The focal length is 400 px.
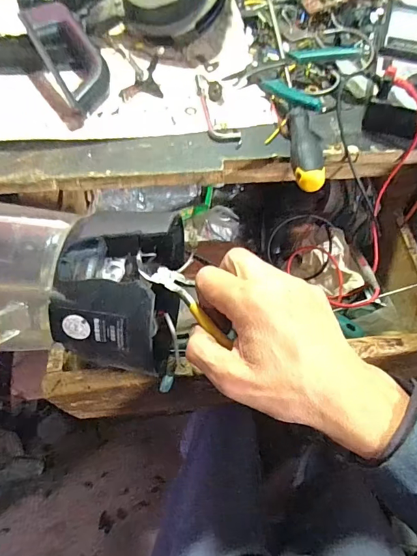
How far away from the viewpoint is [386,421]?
0.234 meters

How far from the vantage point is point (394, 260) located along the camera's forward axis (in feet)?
1.536

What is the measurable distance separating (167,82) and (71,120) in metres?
0.116

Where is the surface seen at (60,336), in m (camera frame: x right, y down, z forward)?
(-0.109, 0.043, 0.294)

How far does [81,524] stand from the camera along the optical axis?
0.916 m

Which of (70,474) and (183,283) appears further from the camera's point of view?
(70,474)

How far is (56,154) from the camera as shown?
38.9 cm

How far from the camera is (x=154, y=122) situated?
416 millimetres

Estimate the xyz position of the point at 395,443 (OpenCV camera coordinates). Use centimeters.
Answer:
(10.7, 9.5, 22.9)

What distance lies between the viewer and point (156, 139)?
0.403 metres

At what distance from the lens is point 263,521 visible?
52.5 centimetres

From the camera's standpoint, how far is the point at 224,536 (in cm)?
50.7

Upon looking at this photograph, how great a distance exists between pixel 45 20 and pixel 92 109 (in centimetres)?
12.1

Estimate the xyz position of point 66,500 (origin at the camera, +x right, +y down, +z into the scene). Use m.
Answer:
(-0.330, 0.519, 0.927)

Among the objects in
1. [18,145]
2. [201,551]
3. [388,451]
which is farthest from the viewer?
[201,551]

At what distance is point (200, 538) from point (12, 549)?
0.625 meters

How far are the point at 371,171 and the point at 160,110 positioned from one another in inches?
9.73

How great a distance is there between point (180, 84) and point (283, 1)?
20.5cm

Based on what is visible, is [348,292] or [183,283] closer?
[183,283]

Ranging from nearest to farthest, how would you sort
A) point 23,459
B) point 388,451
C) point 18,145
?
point 388,451
point 18,145
point 23,459

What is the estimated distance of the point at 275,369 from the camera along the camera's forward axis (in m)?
0.243

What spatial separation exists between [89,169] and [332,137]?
0.247 m

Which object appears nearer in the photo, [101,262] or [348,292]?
[101,262]
